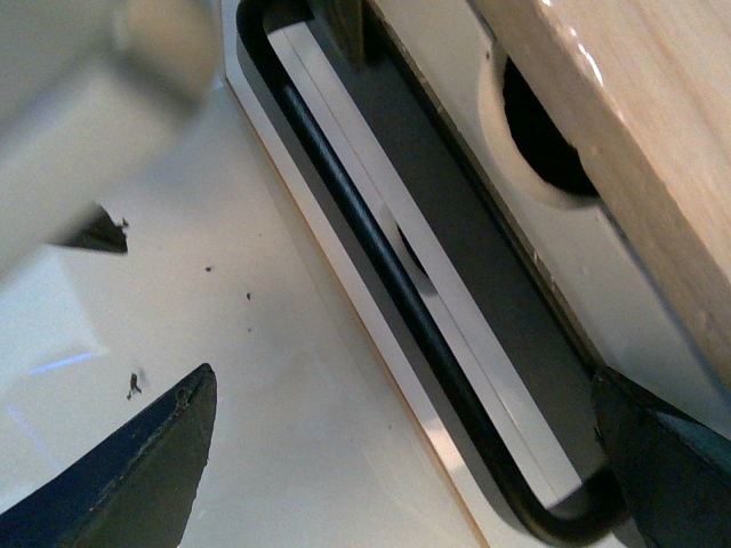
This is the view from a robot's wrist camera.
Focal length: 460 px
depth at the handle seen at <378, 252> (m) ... 0.109
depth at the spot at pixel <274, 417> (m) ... 0.255
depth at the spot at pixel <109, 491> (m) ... 0.065
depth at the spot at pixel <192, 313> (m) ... 0.259
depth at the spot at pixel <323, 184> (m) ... 0.112
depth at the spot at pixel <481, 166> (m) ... 0.112
